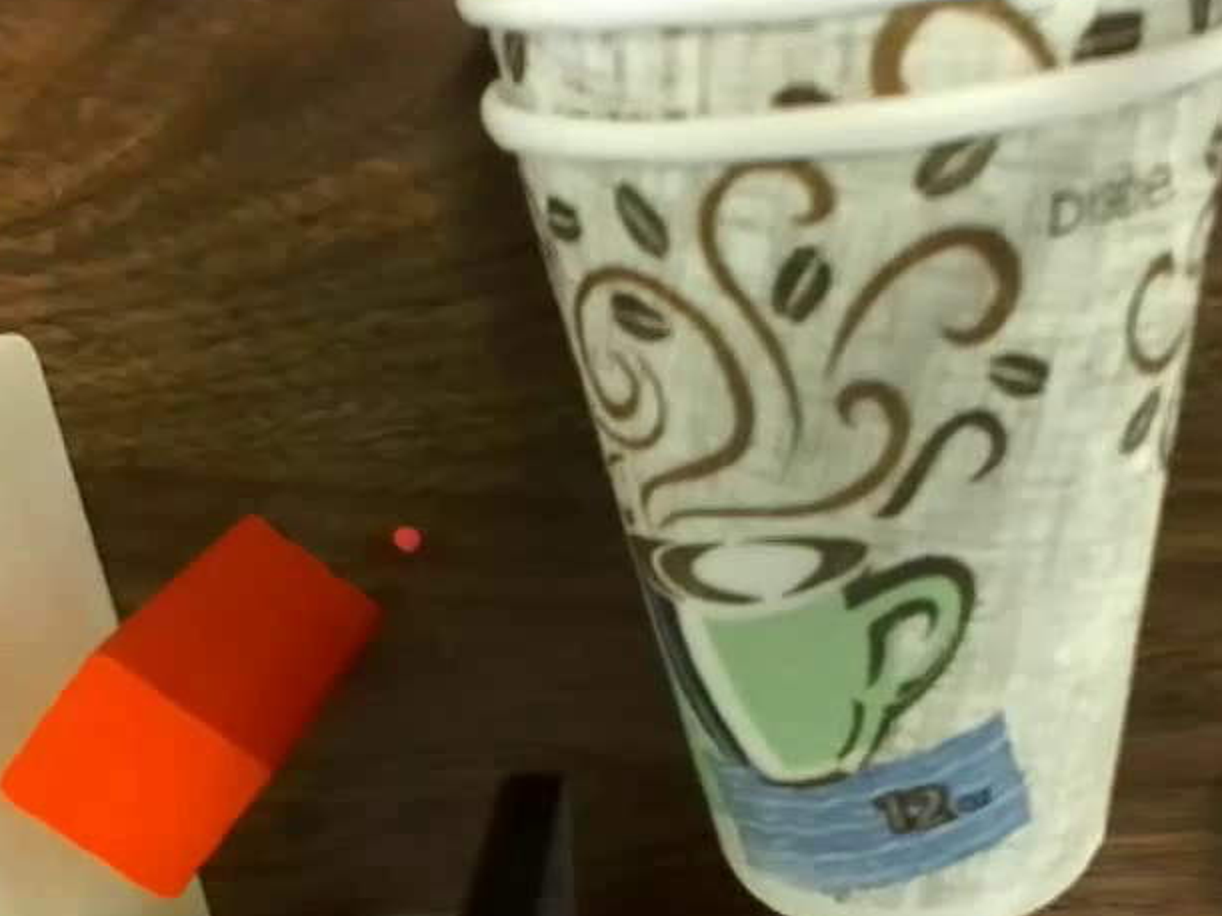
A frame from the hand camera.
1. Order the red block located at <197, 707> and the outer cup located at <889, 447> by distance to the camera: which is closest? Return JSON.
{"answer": "outer cup"}
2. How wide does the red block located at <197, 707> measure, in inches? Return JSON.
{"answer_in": 1.1}
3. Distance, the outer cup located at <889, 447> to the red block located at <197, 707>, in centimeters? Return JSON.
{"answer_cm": 10.2}
